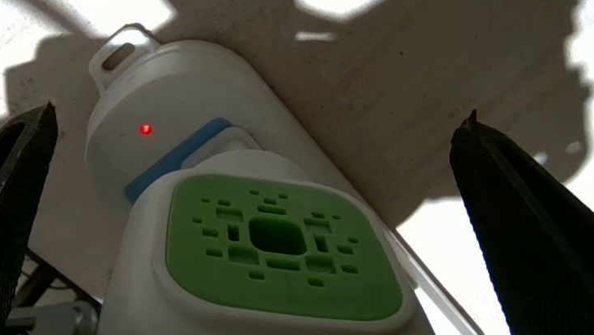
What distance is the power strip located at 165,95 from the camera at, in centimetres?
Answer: Around 12.9 centimetres.
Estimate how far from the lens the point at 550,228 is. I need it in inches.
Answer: Around 3.9 inches.
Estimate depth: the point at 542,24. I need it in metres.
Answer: Around 0.159 metres.
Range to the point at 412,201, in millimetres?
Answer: Around 188 millimetres.
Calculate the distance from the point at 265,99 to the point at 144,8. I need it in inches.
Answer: Around 1.7 inches.
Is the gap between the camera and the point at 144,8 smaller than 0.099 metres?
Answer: No.
